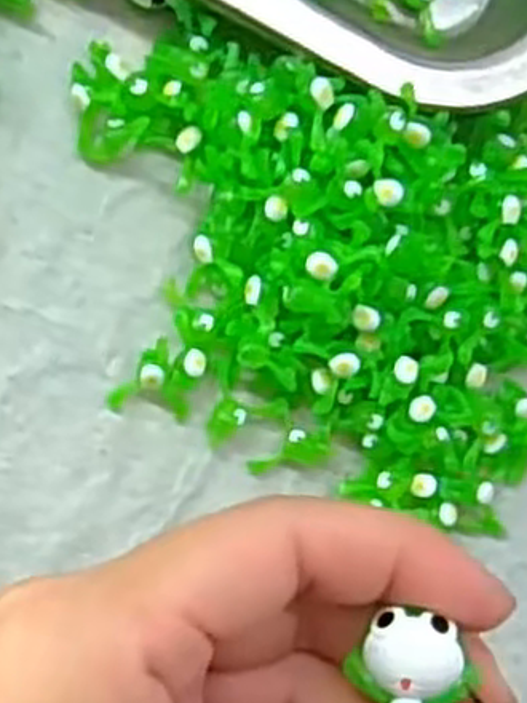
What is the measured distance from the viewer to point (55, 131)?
28.3 cm

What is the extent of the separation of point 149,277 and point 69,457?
4.9 cm

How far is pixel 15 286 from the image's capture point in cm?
27.9

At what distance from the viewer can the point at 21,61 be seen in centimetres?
28.3

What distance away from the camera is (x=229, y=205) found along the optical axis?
27.6 centimetres

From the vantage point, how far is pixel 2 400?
27.7 cm

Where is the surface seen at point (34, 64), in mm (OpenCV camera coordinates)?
(-56, -69, 284)

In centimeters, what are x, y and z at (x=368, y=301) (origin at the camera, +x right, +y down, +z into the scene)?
(2.4, -1.1, 27.3)

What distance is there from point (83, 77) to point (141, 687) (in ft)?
0.575

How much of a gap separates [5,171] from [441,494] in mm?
133

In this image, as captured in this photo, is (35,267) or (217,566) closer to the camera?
(217,566)

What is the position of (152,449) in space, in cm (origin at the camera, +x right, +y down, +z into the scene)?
(-2.8, 2.4, 28.1)

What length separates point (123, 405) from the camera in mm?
281

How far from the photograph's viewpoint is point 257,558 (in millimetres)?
159

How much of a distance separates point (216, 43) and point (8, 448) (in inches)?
4.27

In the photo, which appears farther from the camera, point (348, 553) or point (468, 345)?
point (468, 345)

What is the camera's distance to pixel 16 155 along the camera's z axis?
28.2 centimetres

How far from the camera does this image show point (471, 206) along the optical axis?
282mm

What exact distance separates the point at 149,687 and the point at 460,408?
6.01 inches

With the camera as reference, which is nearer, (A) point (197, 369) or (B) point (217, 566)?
(B) point (217, 566)

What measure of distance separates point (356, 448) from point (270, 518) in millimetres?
126
